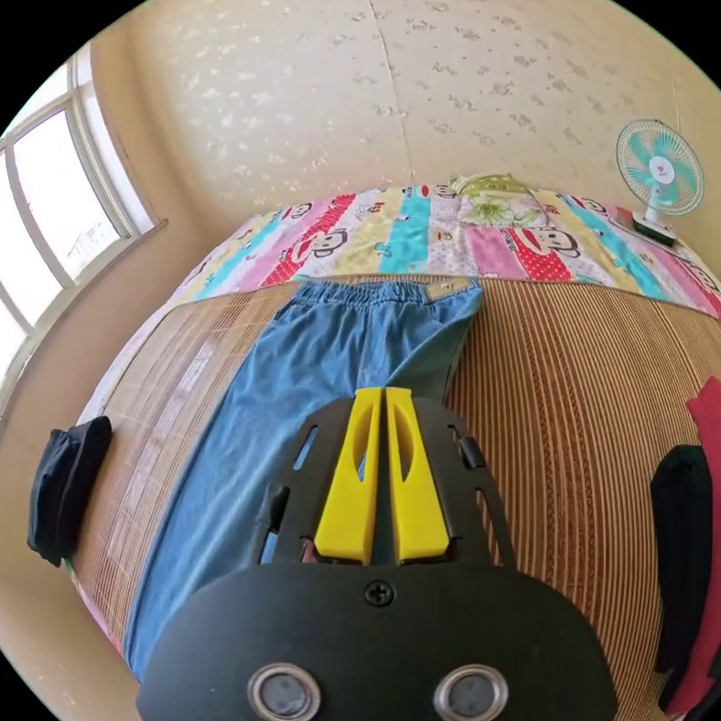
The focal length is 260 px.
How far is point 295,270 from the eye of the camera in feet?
2.04

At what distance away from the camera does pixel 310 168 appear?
98.8 cm

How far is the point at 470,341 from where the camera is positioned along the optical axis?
1.123 ft

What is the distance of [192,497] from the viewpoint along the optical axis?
276mm

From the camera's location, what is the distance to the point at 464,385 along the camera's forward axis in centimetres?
30.0

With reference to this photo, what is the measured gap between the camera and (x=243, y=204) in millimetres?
1175

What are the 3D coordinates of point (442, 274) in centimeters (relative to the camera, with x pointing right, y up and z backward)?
(15.3, 16.6, -46.5)

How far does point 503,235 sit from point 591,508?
61.1 centimetres

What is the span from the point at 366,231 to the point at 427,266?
278 mm

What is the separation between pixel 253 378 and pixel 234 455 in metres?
0.12

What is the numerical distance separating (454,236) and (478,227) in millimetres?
95

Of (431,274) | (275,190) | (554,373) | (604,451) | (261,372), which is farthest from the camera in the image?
(275,190)

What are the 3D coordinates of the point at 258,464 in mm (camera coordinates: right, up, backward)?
(-124, -120, -277)

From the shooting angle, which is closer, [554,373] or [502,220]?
[554,373]

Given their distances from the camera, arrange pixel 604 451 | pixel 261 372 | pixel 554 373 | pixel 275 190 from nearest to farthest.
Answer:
pixel 604 451
pixel 554 373
pixel 261 372
pixel 275 190

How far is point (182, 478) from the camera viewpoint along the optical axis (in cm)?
29.6

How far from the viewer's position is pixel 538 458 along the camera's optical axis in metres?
0.22

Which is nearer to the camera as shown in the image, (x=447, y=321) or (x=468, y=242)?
(x=447, y=321)

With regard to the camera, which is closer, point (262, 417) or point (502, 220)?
point (262, 417)

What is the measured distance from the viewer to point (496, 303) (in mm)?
385

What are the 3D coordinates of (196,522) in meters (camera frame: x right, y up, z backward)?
(-0.218, -0.199, -0.250)

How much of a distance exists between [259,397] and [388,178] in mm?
1054

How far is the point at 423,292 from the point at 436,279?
0.08 m
